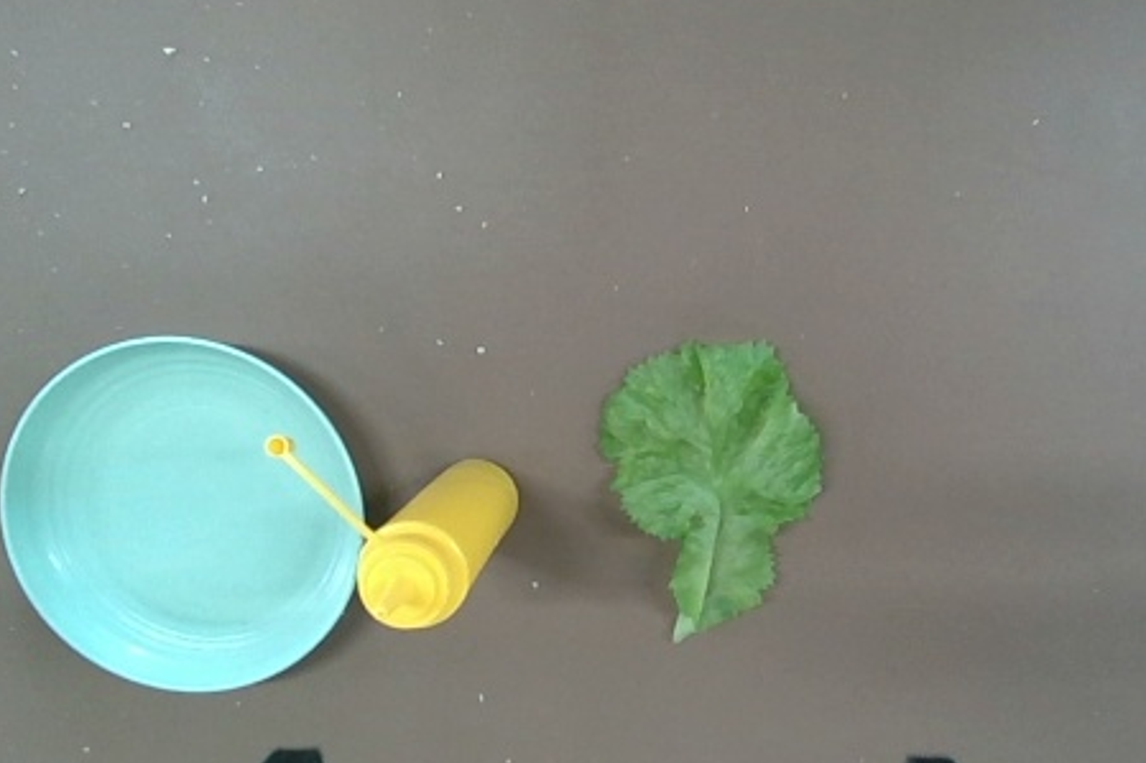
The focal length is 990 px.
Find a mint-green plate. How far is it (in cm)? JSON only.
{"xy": [167, 544], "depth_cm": 55.4}
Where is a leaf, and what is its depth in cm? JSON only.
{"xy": [713, 447], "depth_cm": 54.0}
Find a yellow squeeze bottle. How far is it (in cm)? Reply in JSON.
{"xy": [430, 555], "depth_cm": 40.7}
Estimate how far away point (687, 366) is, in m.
0.540
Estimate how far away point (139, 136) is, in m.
0.527
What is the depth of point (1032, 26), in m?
0.518
